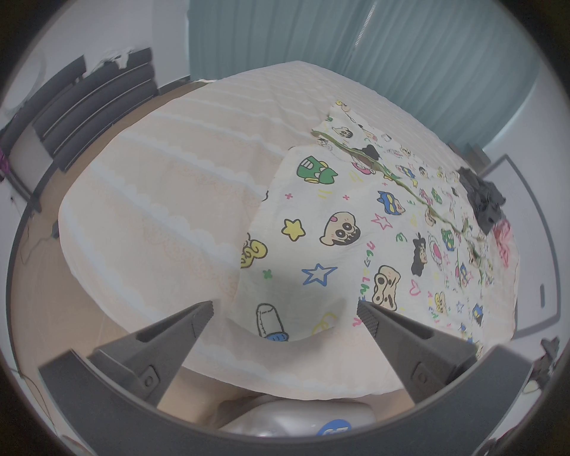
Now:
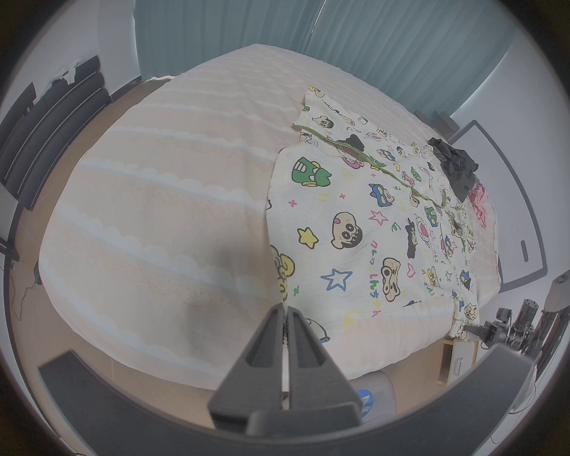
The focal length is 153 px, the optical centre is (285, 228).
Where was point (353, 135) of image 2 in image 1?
[369, 146]
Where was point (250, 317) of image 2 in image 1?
[219, 284]
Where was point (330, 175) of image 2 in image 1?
[336, 174]
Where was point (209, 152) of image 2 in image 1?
[228, 142]
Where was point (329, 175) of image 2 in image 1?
[335, 174]
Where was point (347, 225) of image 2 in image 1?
[345, 224]
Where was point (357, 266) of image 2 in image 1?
[346, 263]
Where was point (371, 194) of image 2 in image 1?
[379, 200]
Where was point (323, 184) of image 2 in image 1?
[325, 182]
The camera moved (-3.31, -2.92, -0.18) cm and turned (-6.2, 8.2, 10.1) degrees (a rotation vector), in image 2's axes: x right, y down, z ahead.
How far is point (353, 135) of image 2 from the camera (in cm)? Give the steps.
Same point in image 1: (369, 146)
Lens distortion: too large to triangulate
Depth by eye: about 23.0 cm
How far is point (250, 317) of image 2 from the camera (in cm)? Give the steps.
Same point in image 1: (219, 284)
Lens distortion: too large to triangulate
Depth by eye: about 11.3 cm
